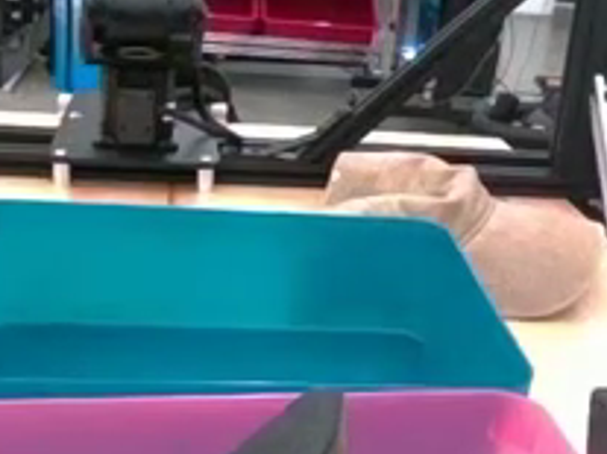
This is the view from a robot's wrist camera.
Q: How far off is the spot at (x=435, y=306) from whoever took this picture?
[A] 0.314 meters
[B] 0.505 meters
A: B
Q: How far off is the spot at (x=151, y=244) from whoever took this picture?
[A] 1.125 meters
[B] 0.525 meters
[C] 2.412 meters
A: B
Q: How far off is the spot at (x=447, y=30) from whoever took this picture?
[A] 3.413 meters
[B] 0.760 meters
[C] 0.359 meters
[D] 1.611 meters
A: B
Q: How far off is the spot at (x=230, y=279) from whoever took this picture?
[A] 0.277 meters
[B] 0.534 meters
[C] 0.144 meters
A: B
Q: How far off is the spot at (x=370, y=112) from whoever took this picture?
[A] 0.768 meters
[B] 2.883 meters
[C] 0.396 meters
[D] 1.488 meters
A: A
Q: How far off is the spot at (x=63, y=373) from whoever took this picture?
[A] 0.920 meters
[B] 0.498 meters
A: B
